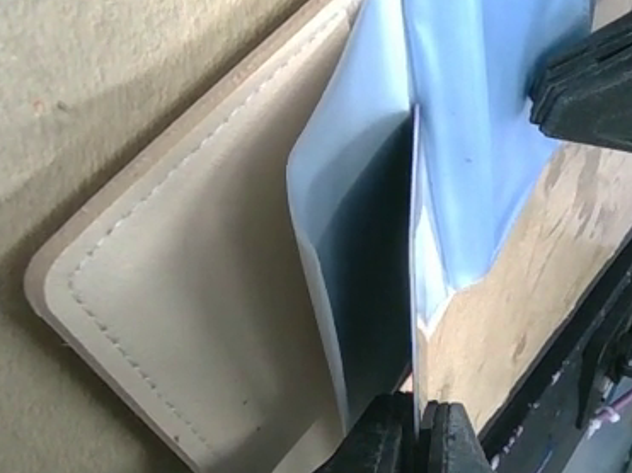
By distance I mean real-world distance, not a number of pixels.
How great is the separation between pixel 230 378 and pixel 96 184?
0.040m

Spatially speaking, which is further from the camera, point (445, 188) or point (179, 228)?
point (445, 188)

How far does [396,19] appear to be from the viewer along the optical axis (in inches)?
4.94

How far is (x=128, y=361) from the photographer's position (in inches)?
3.99

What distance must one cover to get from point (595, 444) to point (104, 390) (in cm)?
53.0

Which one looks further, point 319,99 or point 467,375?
point 467,375

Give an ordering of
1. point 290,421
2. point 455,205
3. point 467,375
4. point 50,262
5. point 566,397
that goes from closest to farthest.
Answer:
point 50,262, point 290,421, point 455,205, point 467,375, point 566,397

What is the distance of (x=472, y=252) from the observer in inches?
7.01

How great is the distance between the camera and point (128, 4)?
90mm

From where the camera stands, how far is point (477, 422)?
0.278 meters

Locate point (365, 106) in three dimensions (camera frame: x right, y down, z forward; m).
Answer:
(0.009, -0.021, 0.124)

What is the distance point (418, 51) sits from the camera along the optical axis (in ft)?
0.432

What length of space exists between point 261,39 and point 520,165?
0.099 metres

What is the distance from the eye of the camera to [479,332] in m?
0.237

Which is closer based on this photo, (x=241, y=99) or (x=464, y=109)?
(x=241, y=99)

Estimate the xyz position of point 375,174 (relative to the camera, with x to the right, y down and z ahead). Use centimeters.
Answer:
(1.1, -1.1, 13.2)

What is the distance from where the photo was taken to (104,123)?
0.093 meters

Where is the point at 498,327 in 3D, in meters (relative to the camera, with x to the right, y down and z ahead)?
(0.065, 0.032, 0.252)

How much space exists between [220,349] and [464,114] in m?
0.068

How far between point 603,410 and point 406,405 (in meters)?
0.446

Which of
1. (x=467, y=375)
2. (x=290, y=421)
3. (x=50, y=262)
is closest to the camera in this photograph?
(x=50, y=262)

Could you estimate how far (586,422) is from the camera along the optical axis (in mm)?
447

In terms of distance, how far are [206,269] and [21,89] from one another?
0.035 meters
